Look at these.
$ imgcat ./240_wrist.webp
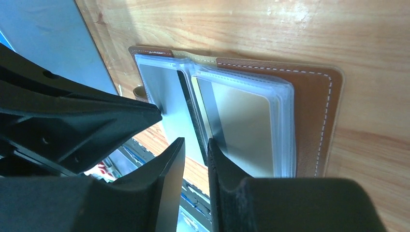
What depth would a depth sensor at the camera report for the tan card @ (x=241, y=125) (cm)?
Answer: 11.1cm
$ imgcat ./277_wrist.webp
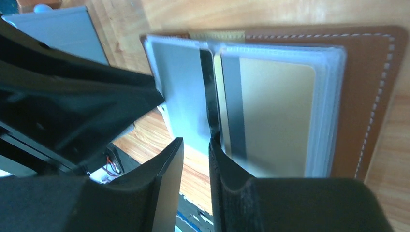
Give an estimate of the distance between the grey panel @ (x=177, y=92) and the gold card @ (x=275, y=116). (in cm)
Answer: 7.7cm
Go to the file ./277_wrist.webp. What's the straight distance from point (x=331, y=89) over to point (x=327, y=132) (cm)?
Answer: 2.0cm
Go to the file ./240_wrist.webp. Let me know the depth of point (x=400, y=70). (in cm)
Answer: 6.4cm
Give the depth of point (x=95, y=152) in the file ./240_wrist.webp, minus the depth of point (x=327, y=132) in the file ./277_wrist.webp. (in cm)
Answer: 7.6cm
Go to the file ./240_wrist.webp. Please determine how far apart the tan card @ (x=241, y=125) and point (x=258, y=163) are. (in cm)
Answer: 2.5cm
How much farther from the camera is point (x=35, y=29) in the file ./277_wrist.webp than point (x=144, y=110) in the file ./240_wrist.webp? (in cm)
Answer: 4.1cm
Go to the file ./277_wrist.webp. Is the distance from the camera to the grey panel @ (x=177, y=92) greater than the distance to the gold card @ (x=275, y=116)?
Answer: yes
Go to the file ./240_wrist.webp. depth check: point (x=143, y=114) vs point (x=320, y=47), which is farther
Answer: point (x=143, y=114)
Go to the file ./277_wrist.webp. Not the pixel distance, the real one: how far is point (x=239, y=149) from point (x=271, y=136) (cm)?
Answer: 2.8cm
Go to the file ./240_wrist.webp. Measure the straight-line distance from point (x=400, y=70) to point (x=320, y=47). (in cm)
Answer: 2.5cm
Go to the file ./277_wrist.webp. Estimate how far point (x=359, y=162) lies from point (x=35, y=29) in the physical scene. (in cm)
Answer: 28.1cm
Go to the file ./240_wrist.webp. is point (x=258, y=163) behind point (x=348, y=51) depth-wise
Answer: yes
